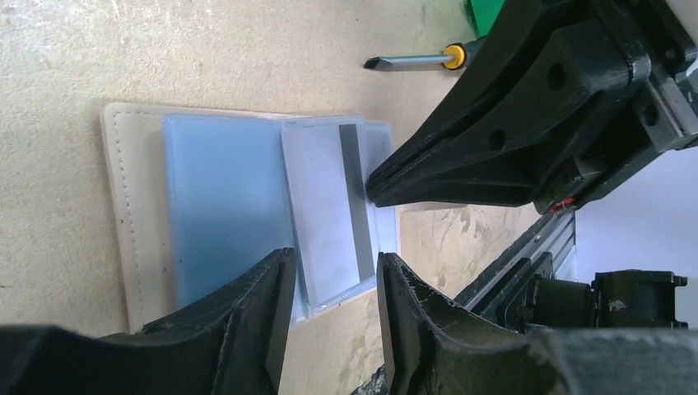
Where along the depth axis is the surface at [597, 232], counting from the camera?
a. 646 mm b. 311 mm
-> a
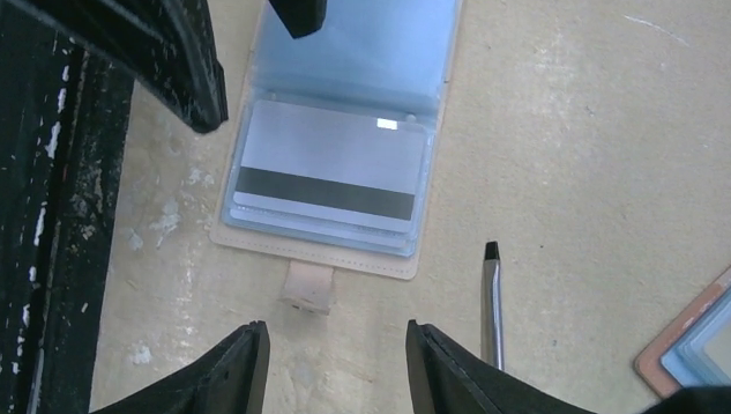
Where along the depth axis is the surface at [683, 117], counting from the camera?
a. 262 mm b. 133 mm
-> a
